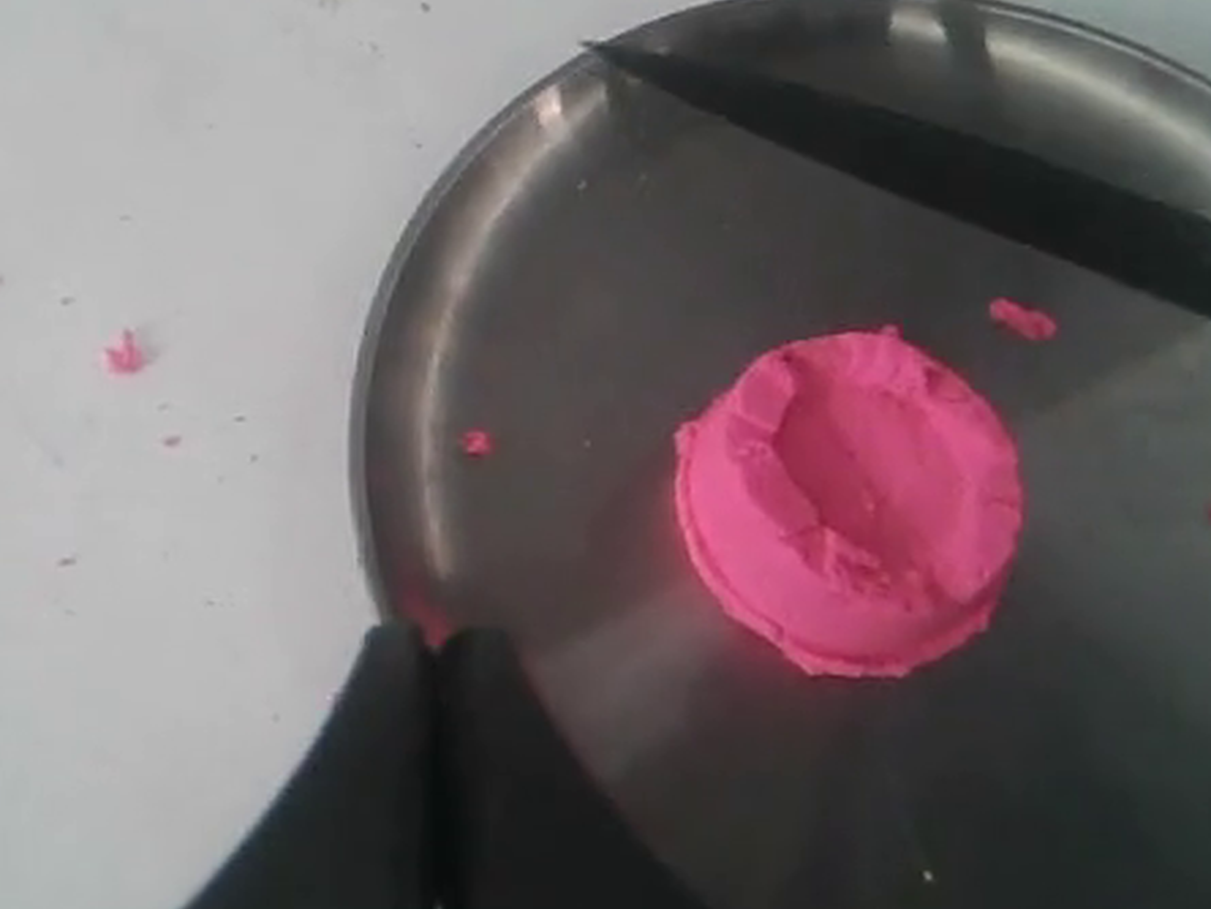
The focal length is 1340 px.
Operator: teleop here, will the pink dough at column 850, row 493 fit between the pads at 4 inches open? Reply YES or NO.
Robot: YES
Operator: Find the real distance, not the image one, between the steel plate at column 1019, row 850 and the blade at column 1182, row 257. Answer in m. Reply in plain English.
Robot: The Euclidean distance from the steel plate at column 1019, row 850 to the blade at column 1182, row 257 measures 0.158 meters.
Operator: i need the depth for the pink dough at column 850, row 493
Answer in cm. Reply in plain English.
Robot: The distance from the camera to the pink dough at column 850, row 493 is 27.7 centimeters.
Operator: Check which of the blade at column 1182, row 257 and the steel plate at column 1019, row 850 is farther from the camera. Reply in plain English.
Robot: Given the blade at column 1182, row 257 and the steel plate at column 1019, row 850, the farther one from the lens is the blade.
